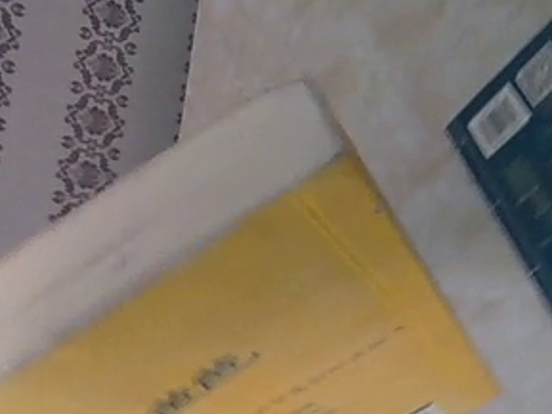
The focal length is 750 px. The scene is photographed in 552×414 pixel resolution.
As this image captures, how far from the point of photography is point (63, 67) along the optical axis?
0.793 meters

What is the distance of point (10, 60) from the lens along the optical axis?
75.6 centimetres

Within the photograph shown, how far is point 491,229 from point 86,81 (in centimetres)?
49.1

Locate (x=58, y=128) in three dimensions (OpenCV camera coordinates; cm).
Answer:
(-23.0, -8.4, 78.5)

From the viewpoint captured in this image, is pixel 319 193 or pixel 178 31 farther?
pixel 178 31

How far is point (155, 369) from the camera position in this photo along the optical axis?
122mm

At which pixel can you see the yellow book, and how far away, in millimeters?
(191, 372), 129 millimeters

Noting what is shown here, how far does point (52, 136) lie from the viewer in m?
0.781

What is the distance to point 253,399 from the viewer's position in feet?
0.498

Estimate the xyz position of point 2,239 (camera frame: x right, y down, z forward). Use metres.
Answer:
(-0.278, 0.031, 0.739)

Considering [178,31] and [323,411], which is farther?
[178,31]

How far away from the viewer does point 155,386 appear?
0.417ft

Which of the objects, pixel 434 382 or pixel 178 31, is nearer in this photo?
pixel 434 382

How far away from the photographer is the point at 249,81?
2.359ft

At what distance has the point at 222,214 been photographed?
0.327ft

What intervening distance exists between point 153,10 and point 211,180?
2.650ft

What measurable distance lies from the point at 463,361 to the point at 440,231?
0.323m

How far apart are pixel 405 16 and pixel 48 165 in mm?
393
